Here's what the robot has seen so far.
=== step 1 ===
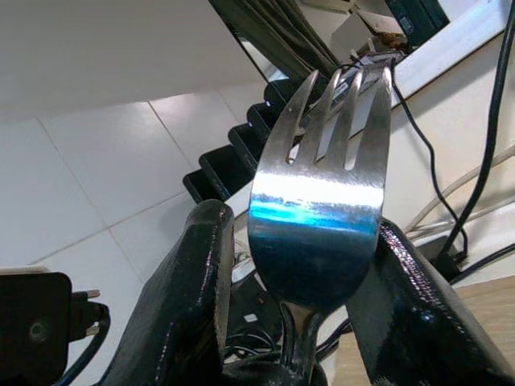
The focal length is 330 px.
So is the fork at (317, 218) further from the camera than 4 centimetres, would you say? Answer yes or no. Yes.
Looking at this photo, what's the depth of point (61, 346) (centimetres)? 13.0 centimetres.
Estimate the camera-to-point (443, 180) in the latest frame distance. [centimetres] 39.0 centimetres.
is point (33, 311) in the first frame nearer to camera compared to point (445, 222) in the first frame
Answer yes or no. Yes.
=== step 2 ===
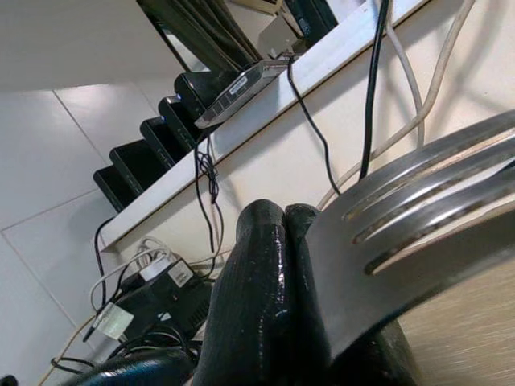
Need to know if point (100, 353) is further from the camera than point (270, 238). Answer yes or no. Yes.
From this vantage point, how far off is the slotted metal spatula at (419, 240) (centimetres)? 6.4 centimetres.
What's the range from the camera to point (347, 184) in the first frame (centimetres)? 7.3 centimetres.
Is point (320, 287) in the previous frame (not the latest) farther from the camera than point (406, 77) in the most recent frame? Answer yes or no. No.
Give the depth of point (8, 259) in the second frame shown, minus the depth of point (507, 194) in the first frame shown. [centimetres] 23.7 centimetres.
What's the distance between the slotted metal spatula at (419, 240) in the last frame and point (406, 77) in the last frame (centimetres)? 35.2 centimetres.
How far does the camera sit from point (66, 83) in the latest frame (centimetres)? 85.6 centimetres.
